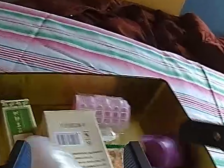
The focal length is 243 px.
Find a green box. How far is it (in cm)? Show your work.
Location: (18, 118)
Opposite edges: (4, 122), (33, 114)
Size in the image = sqrt((33 - 4)^2 + (122 - 114)^2) = 30 px
Real size ≈ 3.1 cm
Depth = focal length * real size / size in the image = 243 * 3.1 / 30 = 25.1 cm
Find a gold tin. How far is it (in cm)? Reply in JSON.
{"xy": [54, 79], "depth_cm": 27.4}
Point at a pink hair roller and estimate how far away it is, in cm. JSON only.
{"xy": [103, 108], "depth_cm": 27.4}
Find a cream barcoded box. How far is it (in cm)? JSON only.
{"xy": [81, 147], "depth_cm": 20.8}
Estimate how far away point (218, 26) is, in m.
0.930
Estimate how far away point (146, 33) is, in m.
0.689
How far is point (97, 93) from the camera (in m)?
0.303
